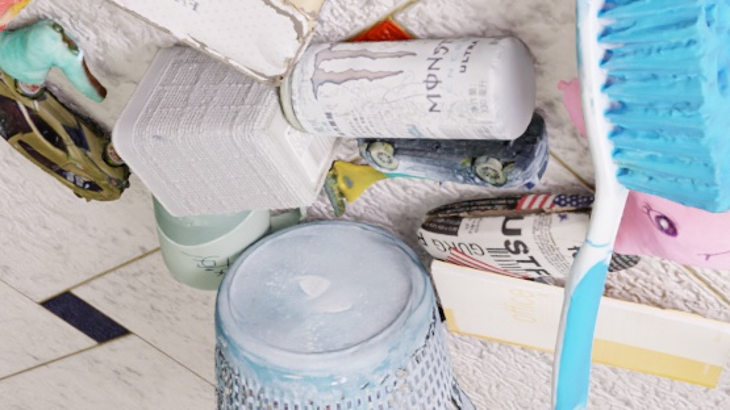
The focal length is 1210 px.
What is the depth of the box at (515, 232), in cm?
80.2
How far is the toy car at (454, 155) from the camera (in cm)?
74.0
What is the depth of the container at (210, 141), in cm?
78.5
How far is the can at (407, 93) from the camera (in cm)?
71.0
